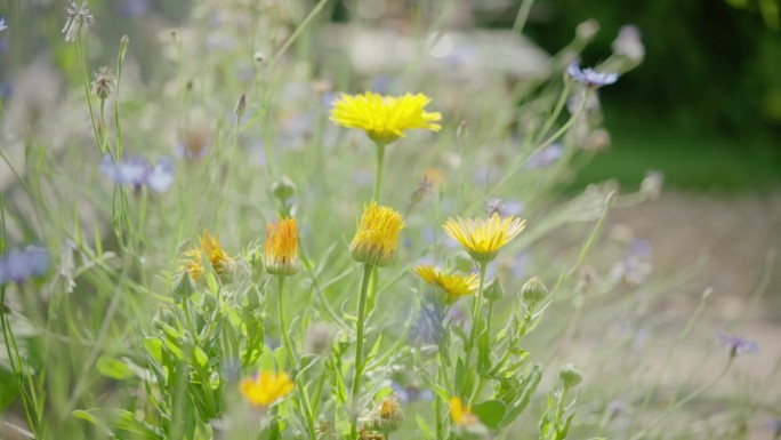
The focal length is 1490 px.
The straight-line distance between the blue cornflower at [139, 173] and the flower stem at [474, 320] is 9.6 inches.
The maximum extent of the blue cornflower at [139, 173] is roughly 1.8 inches.
The estimated depth of the flower stem at [474, 320] from the camera is 31.6 inches.
In this image, the depth of the blue cornflower at [139, 173] is roughly 36.1 inches.
